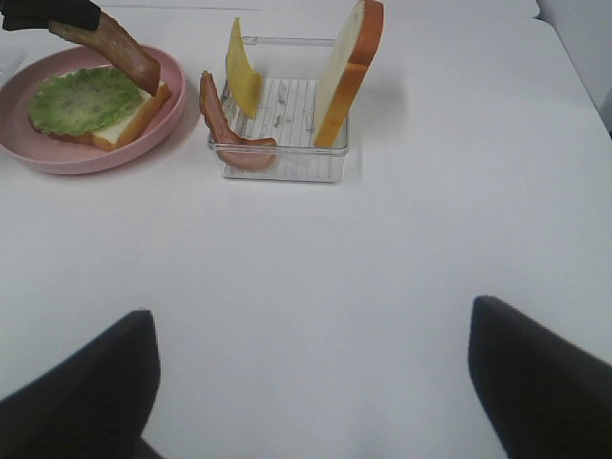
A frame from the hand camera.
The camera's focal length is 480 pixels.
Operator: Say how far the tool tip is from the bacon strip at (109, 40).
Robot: 41.2 centimeters.
